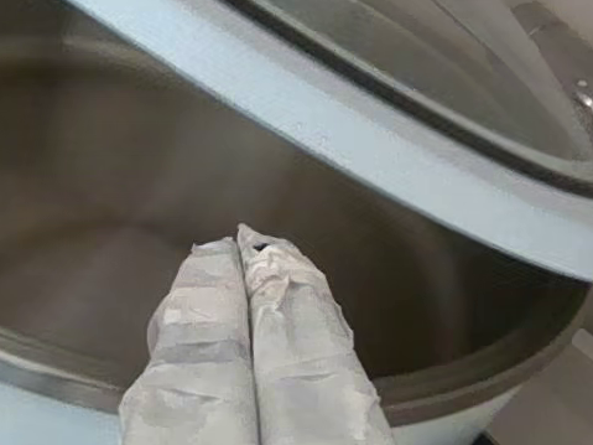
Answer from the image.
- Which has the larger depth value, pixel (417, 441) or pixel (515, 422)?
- Pixel (515, 422).
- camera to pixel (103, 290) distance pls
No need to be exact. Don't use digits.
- Thirteen inches.
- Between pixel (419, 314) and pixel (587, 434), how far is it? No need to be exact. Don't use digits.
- Four inches.
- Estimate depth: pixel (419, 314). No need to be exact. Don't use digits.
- Thirteen inches.
